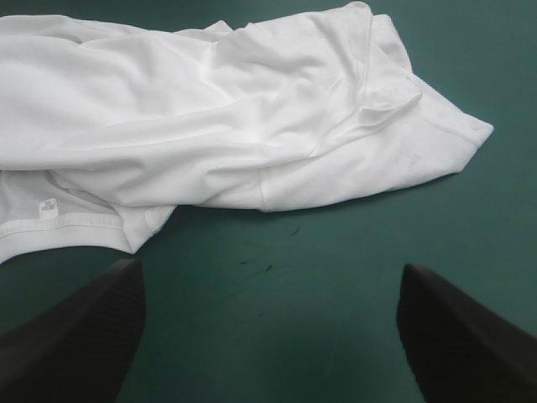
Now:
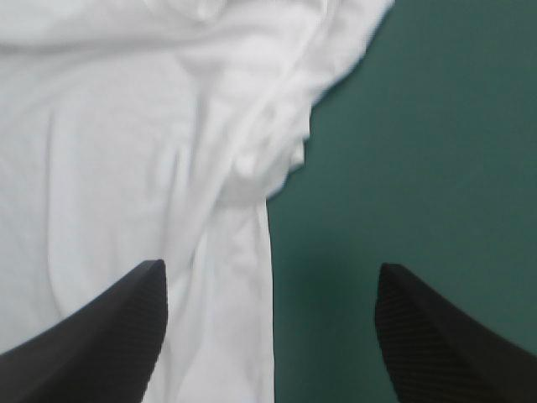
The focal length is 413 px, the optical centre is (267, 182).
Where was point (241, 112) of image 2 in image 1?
out of view
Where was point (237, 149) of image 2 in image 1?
out of view
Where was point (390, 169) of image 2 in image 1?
out of view
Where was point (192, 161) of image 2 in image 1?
out of view
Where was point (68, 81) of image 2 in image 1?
out of view
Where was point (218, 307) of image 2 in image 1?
[123, 47]
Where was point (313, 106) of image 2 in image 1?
out of view
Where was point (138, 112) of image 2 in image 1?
out of view
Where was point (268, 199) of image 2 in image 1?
out of view
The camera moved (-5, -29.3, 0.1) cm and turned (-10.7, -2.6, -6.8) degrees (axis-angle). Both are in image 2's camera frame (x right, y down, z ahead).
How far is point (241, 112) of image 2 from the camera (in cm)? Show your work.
Match in image 1: out of view, so can't triangulate
Estimated depth ~ 37.4 cm
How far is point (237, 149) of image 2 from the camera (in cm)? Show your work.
Match in image 1: out of view, so can't triangulate
Estimated depth ~ 36.2 cm
